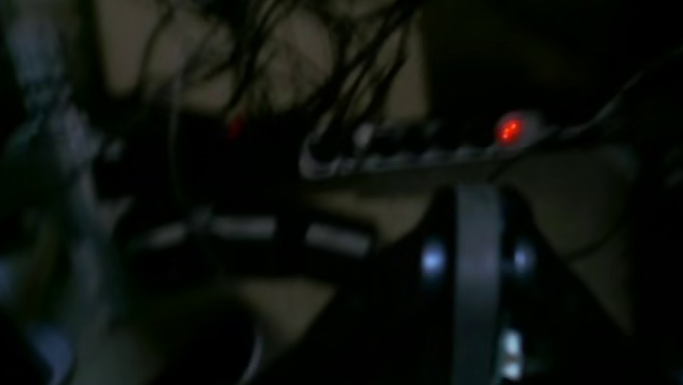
Distance to the spot at (145, 68) exceeds distance to the spot at (381, 16) by how much? In cm, please. Just the number. Answer: 7.8
Need depth of the spot at (499, 27) from the camera. In cm, please. Just the number. Answer: 40.4
i need the depth for the spot at (532, 36)
In cm, please. Just the number. Answer: 39.6
Checking: how far is the spot at (392, 1) from my camera right now? In cm, please. Just the number. Answer: 43.4
Where along the depth axis is the spot at (469, 39), counting from the camera? In cm, please. Just the number. Answer: 41.5
Find the real distance, not the image one, between the spot at (392, 1) and the spot at (469, 39). In cm, please. Just the number. Answer: 6.7
Camera distance of the spot at (499, 14)? In cm, please. Just the number. Answer: 40.4
How much is the distance from the spot at (381, 16) to the spot at (499, 27)? In cm, please. Just the number. Answer: 9.3
